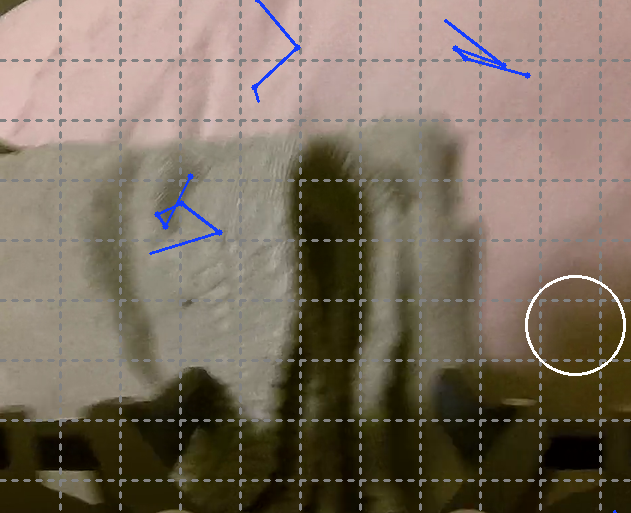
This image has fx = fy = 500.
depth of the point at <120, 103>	298 mm
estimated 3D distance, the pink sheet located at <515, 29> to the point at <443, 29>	38 mm
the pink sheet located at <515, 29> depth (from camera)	219 mm
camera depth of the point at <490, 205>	192 mm
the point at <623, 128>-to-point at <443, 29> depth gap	55 mm
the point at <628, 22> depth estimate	196 mm
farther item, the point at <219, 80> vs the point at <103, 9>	the point at <103, 9>
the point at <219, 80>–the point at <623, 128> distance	216 mm
